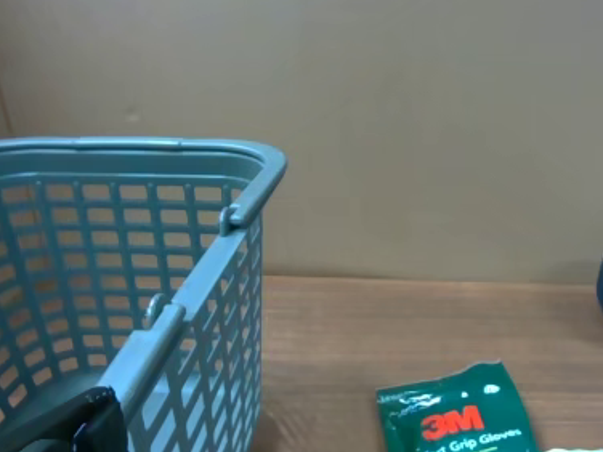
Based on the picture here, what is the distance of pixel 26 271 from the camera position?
0.54 meters

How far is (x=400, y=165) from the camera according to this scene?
0.71 meters

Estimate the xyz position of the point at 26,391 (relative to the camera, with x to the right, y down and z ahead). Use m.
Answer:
(-0.267, 0.164, 0.553)

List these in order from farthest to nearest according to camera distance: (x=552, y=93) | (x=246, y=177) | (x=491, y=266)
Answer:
1. (x=491, y=266)
2. (x=552, y=93)
3. (x=246, y=177)

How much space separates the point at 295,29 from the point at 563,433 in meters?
0.55

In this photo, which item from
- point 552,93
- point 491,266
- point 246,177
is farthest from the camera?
point 491,266

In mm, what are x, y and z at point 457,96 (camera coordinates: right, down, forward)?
(202, -167, 651)

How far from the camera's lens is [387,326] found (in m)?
0.67

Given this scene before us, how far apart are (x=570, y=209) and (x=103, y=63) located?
2.175 ft

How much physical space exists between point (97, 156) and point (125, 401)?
0.33m

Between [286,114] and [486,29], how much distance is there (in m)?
0.28

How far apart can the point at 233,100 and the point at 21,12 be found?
290 mm

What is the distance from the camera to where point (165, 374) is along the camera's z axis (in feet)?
0.83

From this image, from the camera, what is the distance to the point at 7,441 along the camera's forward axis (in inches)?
3.00

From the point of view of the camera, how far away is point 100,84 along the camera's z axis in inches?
29.44

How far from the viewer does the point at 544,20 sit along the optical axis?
0.59 metres

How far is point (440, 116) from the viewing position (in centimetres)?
66.5

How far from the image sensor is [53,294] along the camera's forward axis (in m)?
0.56

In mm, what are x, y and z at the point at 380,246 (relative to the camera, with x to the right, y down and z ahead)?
(120, 30, 764)

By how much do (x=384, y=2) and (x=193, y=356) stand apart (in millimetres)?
510

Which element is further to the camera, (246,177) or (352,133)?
(352,133)

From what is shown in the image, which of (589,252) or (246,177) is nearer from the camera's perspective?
(246,177)

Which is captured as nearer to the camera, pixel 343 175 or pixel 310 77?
pixel 310 77
